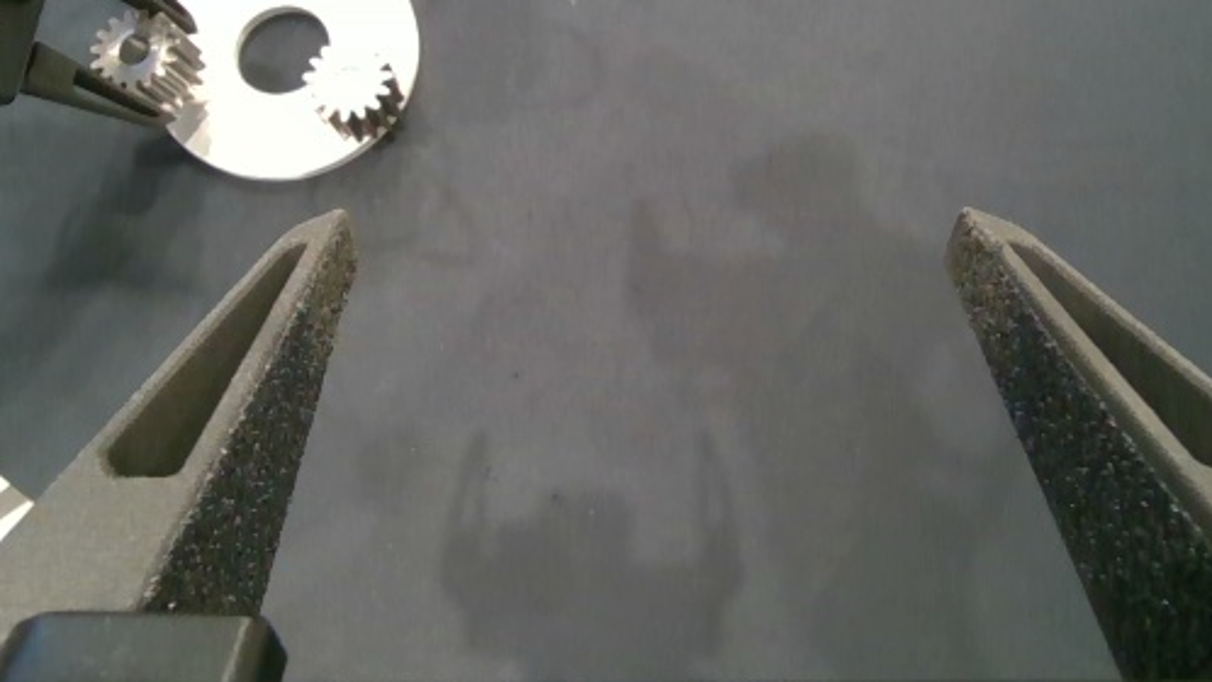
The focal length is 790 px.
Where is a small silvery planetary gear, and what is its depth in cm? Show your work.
Location: (142, 52)
Opposite edges: (132, 88), (167, 19)
Size in the image = sqrt((167 - 132)**2 + (88 - 19)**2) = 77 px
Actual size ~ 3.7 cm
Distance from the camera = focal length * actual size / size in the image = 790 * 3.7 / 77 = 38.0 cm
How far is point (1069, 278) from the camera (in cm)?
10.4
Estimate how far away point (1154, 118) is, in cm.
39.9
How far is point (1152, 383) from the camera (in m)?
0.090
